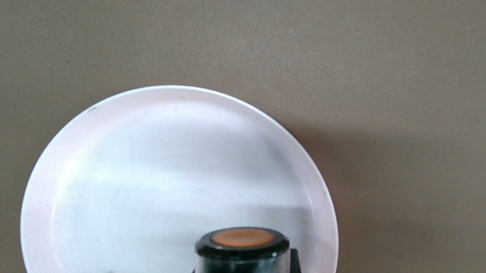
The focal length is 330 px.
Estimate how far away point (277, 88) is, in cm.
19.4
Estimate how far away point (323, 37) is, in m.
0.19
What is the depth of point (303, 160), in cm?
18.4
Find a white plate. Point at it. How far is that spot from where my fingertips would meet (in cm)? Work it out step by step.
Where the fingertips would meet: at (252, 269), depth: about 16.4 cm
White plate: at (163, 165), depth: about 19.8 cm
Ahead = object depth - fingertip depth = 19.8 - 16.4 = 3.4 cm
Right of the fingertips: about -5.6 cm
Down from the fingertips: about -5.0 cm
Distance = sqrt(ahead^2 + right^2 + down^2) = sqrt(3.4^2 + (-5.6)^2 + (-5.0)^2) = 8.2 cm
